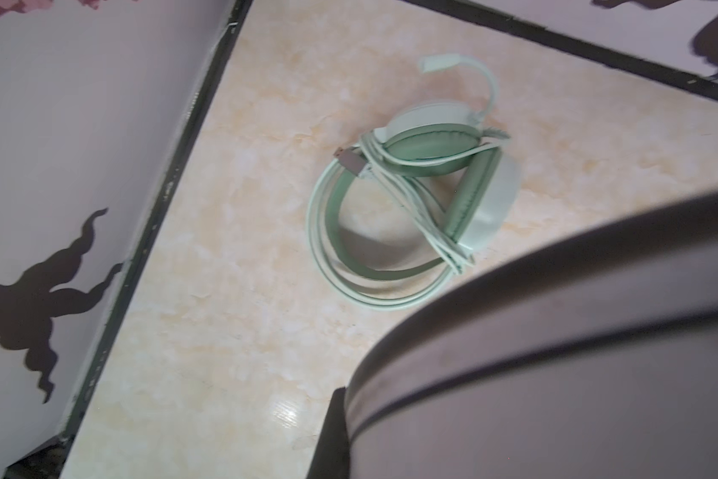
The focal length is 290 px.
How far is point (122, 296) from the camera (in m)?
0.41
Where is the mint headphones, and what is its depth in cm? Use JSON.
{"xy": [428, 142], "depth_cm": 26.0}
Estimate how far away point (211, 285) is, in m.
0.36
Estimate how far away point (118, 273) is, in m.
0.41
